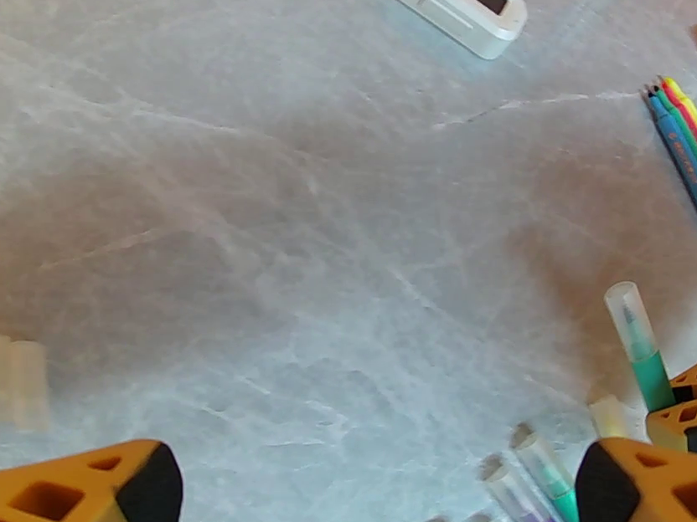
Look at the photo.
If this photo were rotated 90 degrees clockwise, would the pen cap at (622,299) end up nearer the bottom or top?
bottom

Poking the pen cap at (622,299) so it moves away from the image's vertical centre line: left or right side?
left

